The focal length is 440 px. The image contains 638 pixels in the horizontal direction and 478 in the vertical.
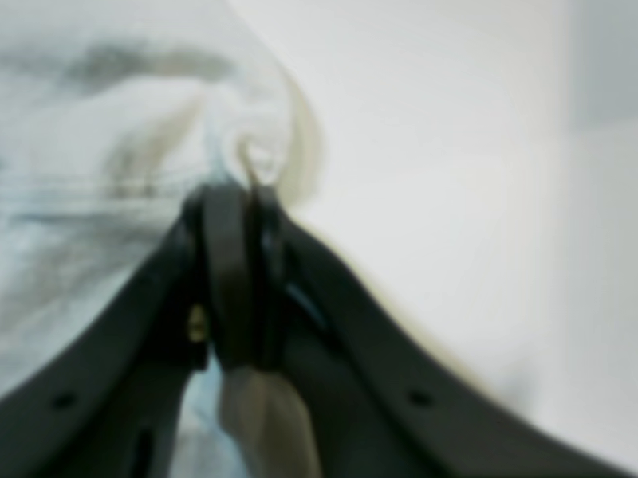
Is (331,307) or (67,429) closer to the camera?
(67,429)

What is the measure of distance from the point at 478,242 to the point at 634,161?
0.043m

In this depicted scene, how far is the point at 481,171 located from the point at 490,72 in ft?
0.090

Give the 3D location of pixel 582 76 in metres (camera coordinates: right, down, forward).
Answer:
(0.068, -0.042, 0.128)

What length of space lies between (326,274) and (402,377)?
0.028 metres

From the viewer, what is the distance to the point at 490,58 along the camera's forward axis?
128 millimetres

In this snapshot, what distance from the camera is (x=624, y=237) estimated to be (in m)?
0.122

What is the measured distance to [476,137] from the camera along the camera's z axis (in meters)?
0.125

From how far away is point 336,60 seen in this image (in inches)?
5.07

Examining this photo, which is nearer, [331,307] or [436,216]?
[331,307]

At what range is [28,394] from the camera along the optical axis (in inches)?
2.10

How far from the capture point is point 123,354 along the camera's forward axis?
63 millimetres

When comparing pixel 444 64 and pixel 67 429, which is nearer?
pixel 67 429

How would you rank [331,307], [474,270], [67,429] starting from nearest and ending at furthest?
[67,429] → [331,307] → [474,270]

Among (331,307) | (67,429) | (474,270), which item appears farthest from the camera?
(474,270)

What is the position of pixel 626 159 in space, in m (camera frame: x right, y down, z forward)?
(0.076, -0.020, 0.124)

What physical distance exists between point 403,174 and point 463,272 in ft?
0.099

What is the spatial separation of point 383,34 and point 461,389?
10.2cm

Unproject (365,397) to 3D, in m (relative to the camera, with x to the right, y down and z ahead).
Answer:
(0.006, 0.023, 0.064)

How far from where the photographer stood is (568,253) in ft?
0.397

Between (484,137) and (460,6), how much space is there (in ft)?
0.126

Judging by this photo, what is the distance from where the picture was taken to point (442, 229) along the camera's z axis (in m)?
0.121

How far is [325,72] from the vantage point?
128mm
